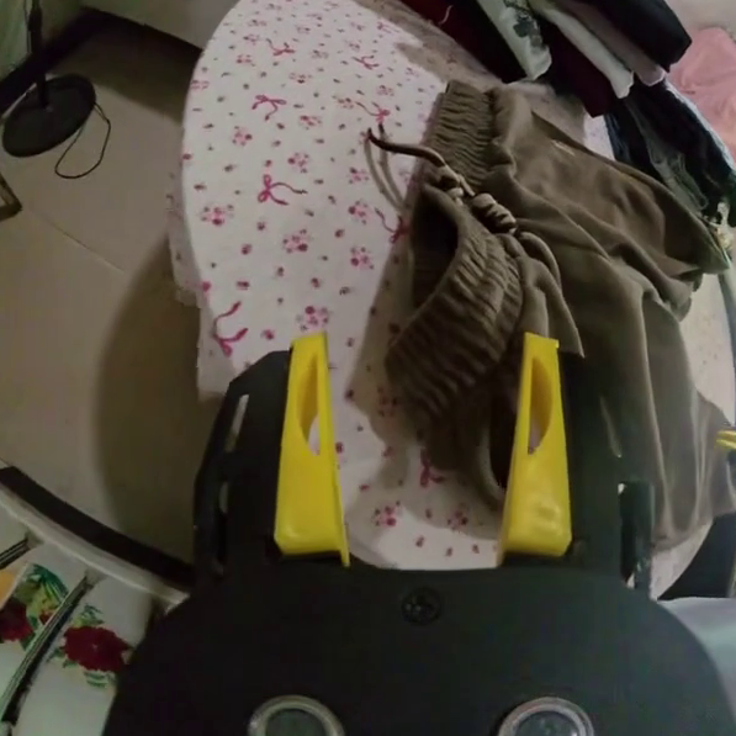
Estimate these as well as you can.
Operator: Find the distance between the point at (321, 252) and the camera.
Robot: Close to 22.7 centimeters.
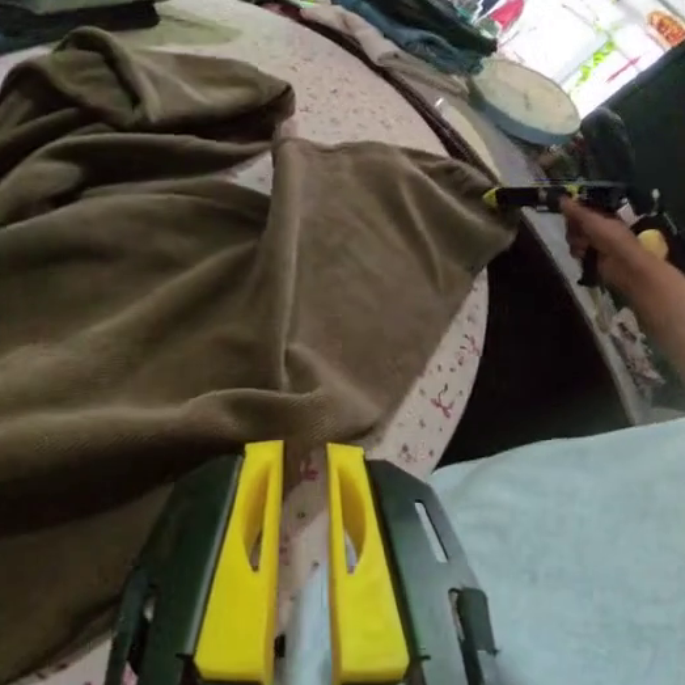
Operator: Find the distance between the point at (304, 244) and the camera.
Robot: Close to 31.5 centimeters.
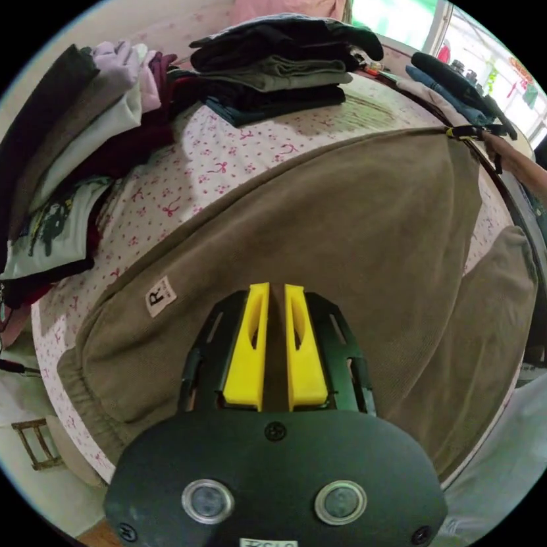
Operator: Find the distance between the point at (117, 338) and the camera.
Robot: Close to 14.7 centimeters.
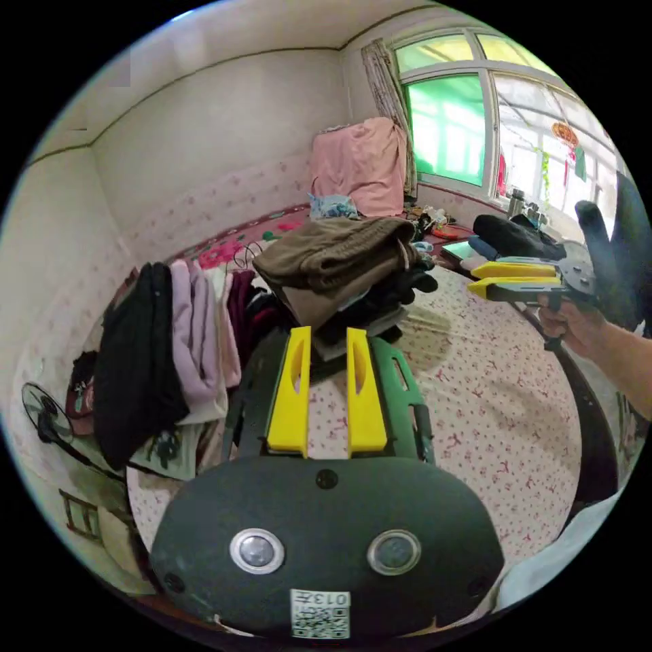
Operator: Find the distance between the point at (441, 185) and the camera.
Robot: Close to 109.9 centimeters.
